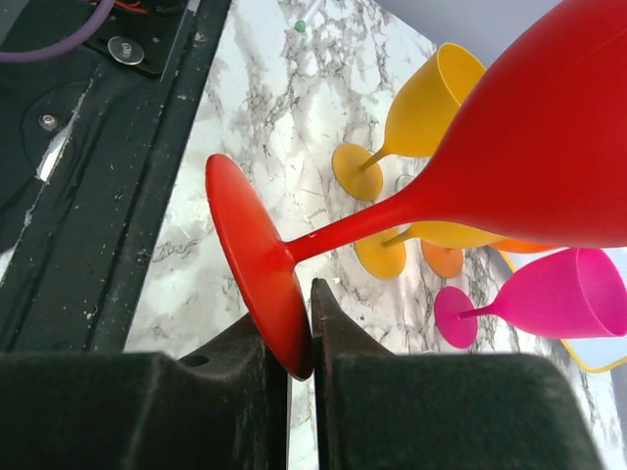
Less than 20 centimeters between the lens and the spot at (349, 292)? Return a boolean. False
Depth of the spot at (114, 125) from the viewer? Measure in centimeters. 32.7 centimeters
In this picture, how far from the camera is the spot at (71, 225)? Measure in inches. 11.2 inches
